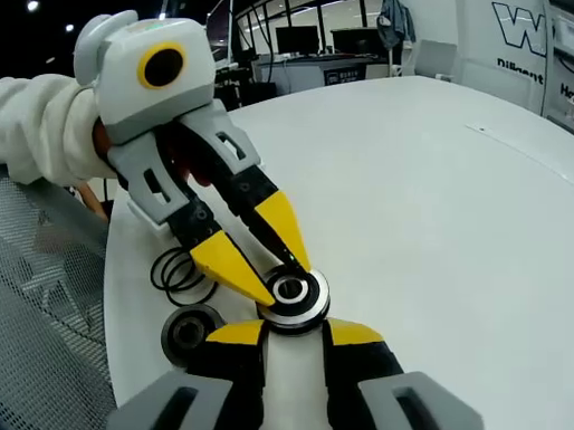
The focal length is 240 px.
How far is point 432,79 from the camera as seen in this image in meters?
0.75

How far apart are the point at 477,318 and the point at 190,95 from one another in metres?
0.22

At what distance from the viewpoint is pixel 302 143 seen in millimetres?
317

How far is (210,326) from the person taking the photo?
112 mm

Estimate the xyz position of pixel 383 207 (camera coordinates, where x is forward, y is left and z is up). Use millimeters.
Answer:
(193, -83, 6)

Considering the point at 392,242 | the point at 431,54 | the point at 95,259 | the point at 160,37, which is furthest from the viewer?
the point at 431,54

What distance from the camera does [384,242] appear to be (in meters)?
0.16

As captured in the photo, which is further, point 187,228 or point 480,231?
point 480,231

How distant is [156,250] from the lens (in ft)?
0.63

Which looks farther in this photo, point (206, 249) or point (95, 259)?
point (95, 259)

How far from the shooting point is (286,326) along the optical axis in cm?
11.3

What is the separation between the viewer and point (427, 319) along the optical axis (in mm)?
111

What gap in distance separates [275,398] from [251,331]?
0.145 feet

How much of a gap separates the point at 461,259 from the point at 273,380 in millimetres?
147

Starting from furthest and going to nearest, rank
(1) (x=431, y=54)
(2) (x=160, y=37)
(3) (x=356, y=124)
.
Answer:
(1) (x=431, y=54) → (3) (x=356, y=124) → (2) (x=160, y=37)

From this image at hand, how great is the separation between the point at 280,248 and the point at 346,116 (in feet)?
1.14

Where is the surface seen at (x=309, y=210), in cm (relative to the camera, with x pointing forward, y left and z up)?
(20.4, -2.0, 0.4)

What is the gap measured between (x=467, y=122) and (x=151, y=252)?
0.55 m

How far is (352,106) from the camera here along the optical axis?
441 mm

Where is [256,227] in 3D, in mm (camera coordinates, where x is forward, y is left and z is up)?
(136, 18, -7)

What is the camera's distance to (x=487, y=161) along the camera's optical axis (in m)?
0.23

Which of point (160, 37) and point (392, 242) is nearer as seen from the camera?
point (160, 37)

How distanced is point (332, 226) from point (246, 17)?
19.075 feet
